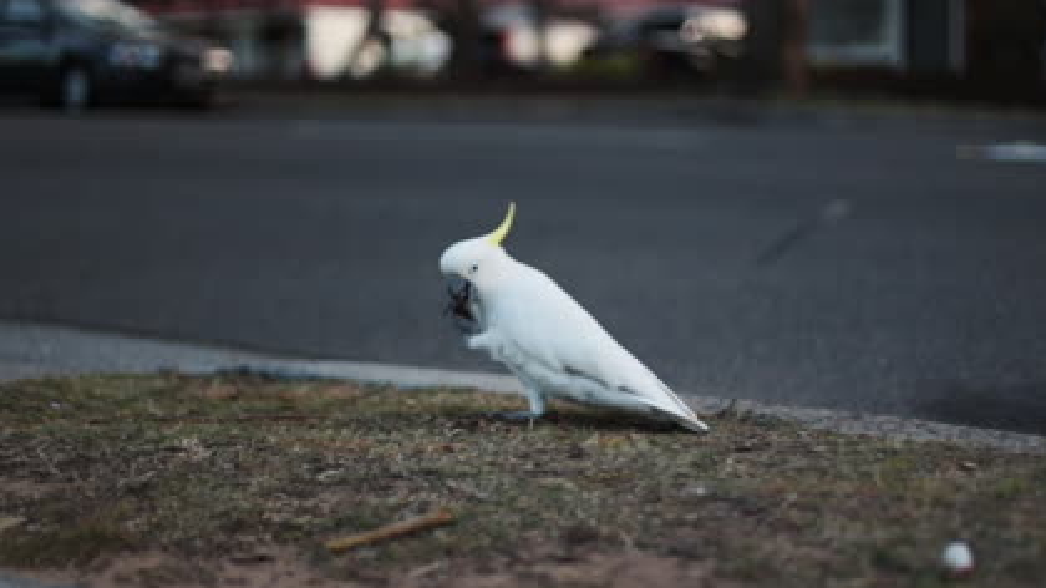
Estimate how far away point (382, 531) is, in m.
3.902
